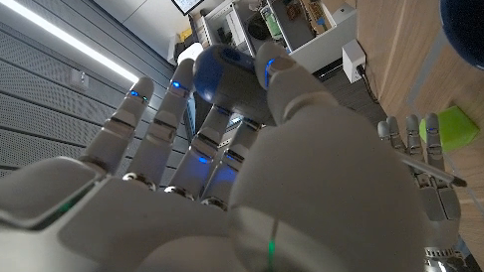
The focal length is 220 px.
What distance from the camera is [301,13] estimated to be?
2.320 meters

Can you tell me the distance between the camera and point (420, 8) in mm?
431

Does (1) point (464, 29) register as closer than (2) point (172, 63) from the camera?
Yes

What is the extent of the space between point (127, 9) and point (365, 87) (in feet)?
7.819

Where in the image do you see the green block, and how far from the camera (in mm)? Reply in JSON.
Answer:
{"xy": [451, 128], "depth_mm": 446}

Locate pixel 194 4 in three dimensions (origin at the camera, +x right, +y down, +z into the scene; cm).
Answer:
(-47.2, -118.7, 214.2)

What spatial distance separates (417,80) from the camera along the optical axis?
0.545 m

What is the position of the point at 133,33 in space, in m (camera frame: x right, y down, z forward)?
(-1.245, -1.091, 2.422)

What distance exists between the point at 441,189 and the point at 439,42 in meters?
0.230

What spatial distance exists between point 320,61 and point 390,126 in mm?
1852

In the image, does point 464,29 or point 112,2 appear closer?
point 464,29

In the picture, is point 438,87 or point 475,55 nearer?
point 475,55

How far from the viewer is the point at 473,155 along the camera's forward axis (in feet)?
1.557

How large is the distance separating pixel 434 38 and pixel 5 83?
1784 mm

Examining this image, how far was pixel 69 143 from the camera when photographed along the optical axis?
4.204 feet

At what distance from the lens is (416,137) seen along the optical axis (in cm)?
40.5

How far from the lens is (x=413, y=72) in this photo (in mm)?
545

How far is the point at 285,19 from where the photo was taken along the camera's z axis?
7.865 ft
